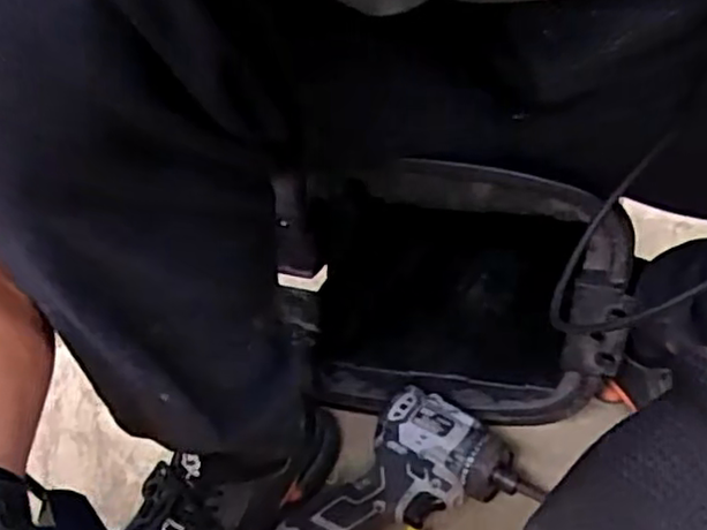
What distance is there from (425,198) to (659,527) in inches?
14.94

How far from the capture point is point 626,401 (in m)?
0.58

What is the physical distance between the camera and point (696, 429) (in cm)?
16.6

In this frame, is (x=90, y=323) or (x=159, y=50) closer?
(x=159, y=50)

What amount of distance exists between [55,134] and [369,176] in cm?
29.8

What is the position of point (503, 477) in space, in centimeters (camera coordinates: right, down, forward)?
(11.2, 15.8, 54.8)

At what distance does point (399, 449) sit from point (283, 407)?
0.14 metres

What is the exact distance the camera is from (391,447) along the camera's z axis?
1.871ft

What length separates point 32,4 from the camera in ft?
0.73

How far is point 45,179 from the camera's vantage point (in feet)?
0.80

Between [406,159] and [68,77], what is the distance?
0.976 ft

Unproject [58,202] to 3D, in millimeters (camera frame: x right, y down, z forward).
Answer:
(-94, -20, 248)

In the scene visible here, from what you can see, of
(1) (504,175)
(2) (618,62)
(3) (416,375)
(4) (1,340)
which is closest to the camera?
(4) (1,340)

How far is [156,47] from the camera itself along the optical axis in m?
0.23

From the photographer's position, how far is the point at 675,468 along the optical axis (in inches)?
6.44

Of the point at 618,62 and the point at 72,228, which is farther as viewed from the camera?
the point at 618,62

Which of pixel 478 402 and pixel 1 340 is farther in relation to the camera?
pixel 478 402

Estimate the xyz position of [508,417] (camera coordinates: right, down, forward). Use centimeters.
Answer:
(12.9, 12.7, 61.5)

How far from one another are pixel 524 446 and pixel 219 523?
0.25 metres

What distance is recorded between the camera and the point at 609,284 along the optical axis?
50.5 centimetres

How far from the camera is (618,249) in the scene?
0.50 meters

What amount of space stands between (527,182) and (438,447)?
20.9 centimetres

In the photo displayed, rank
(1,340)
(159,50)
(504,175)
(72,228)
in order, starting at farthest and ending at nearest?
1. (504,175)
2. (1,340)
3. (72,228)
4. (159,50)
